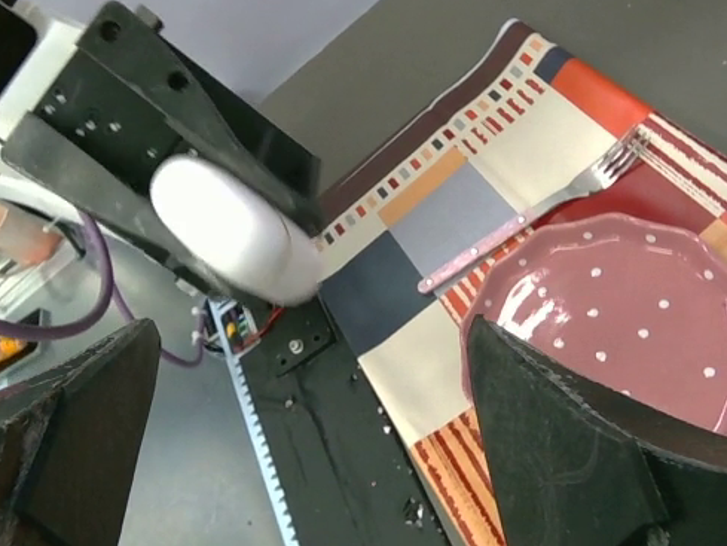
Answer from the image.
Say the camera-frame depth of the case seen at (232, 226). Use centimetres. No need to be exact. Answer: 15 cm
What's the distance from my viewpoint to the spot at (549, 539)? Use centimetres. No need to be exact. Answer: 10 cm
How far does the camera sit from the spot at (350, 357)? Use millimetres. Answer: 529 mm
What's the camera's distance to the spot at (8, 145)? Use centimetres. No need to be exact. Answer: 21 cm
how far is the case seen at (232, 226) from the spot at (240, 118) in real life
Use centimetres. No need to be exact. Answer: 10 cm
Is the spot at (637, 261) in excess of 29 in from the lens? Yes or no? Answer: no
